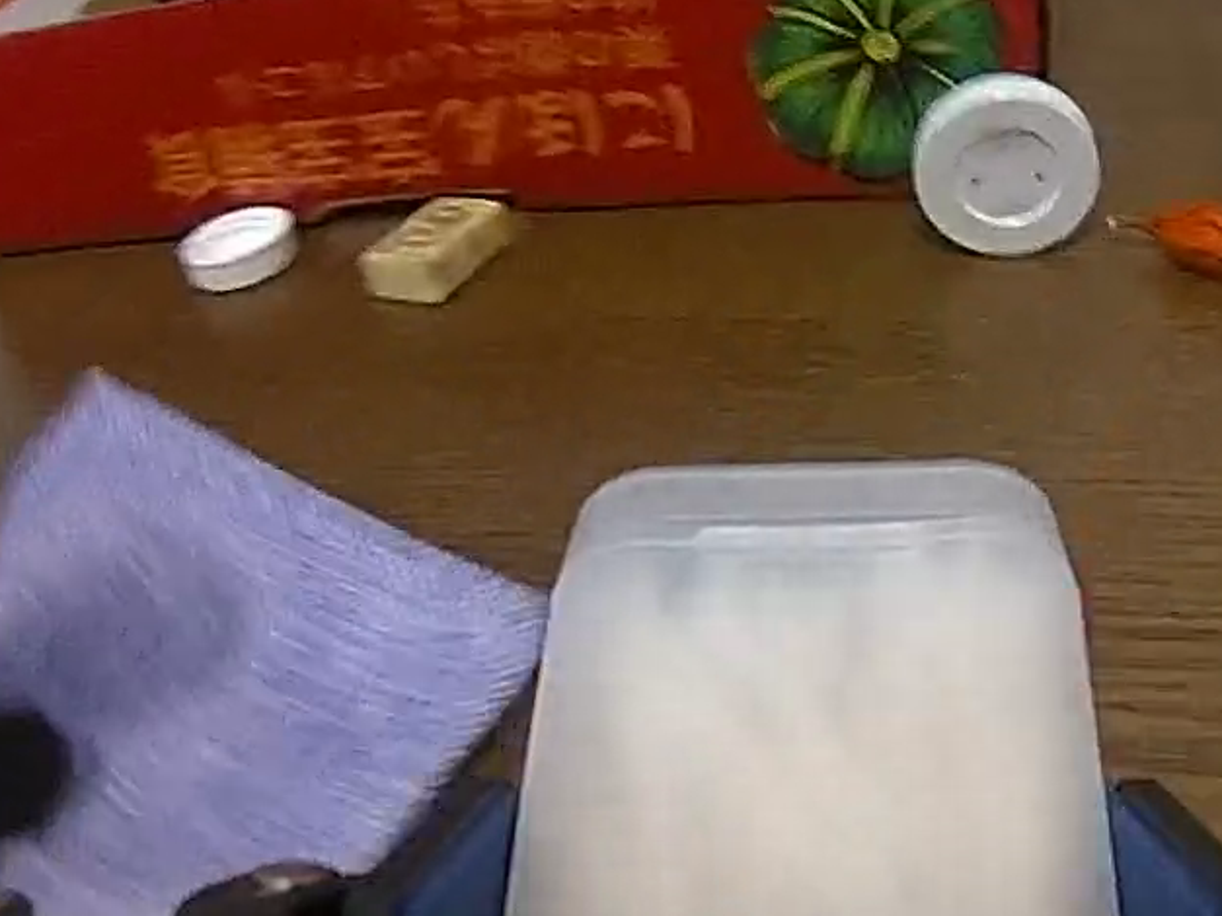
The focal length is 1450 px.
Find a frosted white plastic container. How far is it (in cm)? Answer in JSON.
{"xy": [805, 817], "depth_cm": 11.3}
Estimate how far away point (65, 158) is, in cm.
36.8
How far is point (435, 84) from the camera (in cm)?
34.3
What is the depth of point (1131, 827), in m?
0.12
